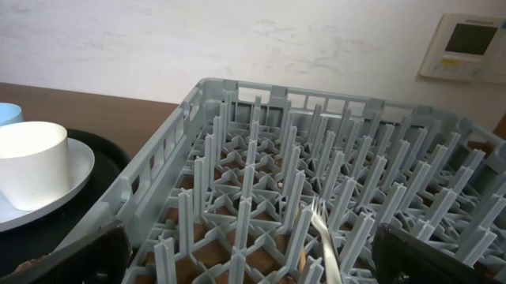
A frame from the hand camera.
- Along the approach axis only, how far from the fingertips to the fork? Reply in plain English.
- 16.7 cm from the fingertips.
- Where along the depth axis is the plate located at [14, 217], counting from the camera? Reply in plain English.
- 28.0 cm from the camera.
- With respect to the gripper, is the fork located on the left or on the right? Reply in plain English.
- Looks like right.
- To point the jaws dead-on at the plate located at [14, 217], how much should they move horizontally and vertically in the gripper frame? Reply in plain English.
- You'd move 26.1 cm to the left and 12.2 cm down.
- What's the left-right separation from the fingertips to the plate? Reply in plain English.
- My estimate is 26.1 cm to the left.
